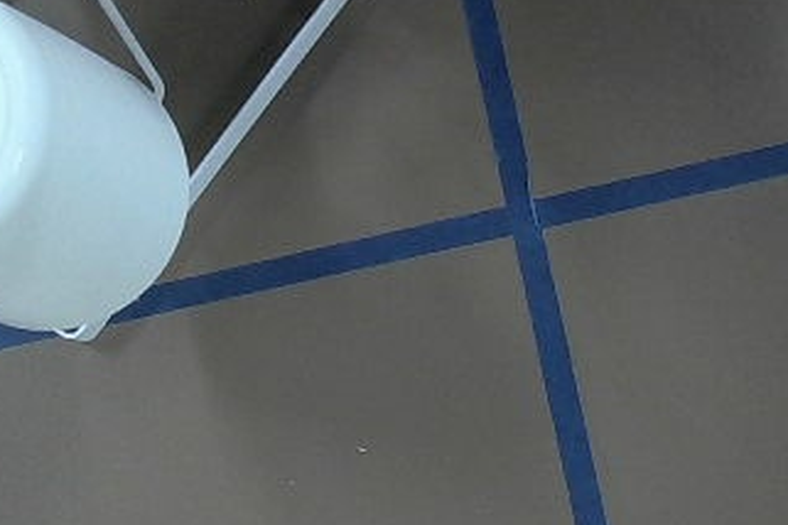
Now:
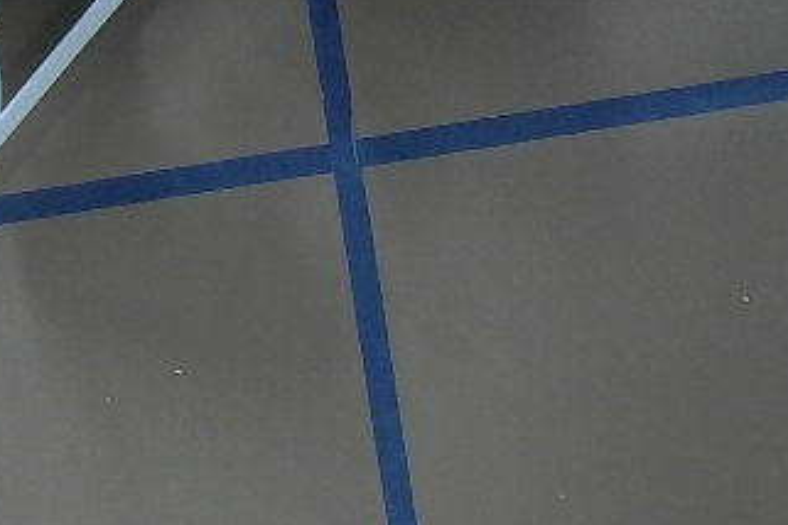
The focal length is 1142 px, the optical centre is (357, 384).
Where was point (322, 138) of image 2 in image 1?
[499, 201]
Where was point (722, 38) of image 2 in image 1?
out of view
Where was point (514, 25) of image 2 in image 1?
[694, 71]
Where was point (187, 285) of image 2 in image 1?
[367, 360]
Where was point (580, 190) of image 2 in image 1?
[777, 237]
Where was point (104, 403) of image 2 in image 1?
[288, 486]
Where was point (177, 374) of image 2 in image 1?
[362, 452]
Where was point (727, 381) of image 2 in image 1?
out of view
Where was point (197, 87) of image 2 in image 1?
[368, 158]
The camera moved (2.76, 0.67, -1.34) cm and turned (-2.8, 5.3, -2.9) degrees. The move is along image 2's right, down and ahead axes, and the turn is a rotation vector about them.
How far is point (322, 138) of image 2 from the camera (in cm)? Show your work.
Match in image 1: (499, 201)
Lens distortion: small
Corrected for the turn = (499, 201) rotated by (2.8, -5.3, 2.9) degrees = (404, 150)
Shift in x = 404 − 322 = 82 px
Pixels from centre = 404 − 357 = 47 px
Depth = (focal length × move right − pixels from centre × move ahead) / shift = (1142 × 2.76 − 47 × (-1.34)) / 82 = (3151.92 − (-62.98)) / 82 = 3214.9 / 82 = 39.2 cm
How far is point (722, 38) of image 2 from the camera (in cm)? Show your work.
Match in image 1: out of view, so can't triangulate
Depth ≈ 38.8 cm
